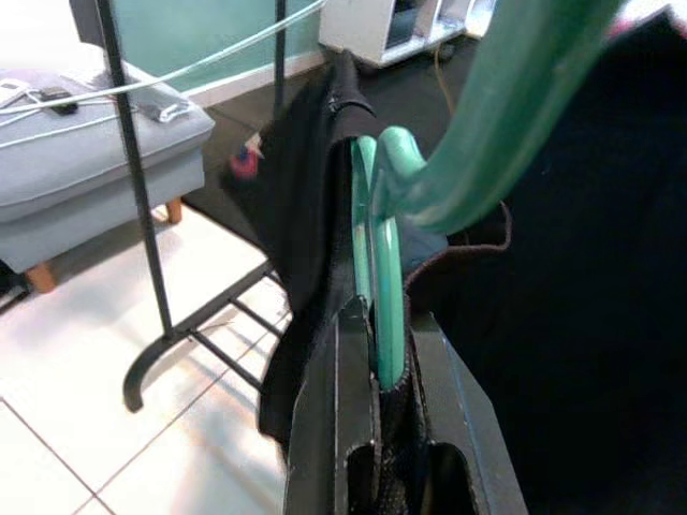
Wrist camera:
How far away does the spot at pixel x=193, y=376 sit from the point where this was shot?
86.9 cm

Which is farther away in this picture, the spot at pixel x=160, y=98 or the spot at pixel x=147, y=469?
The spot at pixel x=160, y=98

The spot at pixel x=166, y=433 — depth?
78.8 cm

So how far away from us is the spot at pixel x=435, y=387 in this picture?
6.9 cm

Depth of the spot at pixel x=378, y=387 from the viewer?
7.0 cm

